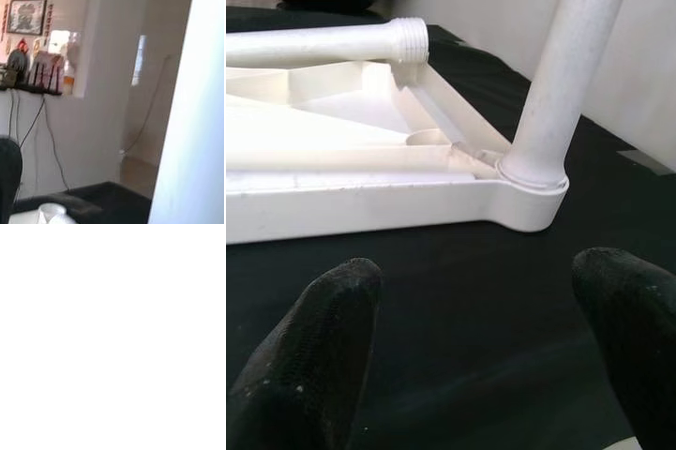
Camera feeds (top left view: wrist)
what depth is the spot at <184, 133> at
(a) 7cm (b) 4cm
a
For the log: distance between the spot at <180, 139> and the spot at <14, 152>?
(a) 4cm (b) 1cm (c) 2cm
a
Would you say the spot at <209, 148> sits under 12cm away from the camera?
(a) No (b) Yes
b
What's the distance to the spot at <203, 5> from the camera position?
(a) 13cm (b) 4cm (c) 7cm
c
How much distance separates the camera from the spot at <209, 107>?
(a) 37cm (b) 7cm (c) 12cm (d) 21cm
b
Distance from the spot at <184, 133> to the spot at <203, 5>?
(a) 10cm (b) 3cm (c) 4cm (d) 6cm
b
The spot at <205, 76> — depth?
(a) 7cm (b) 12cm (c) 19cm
a
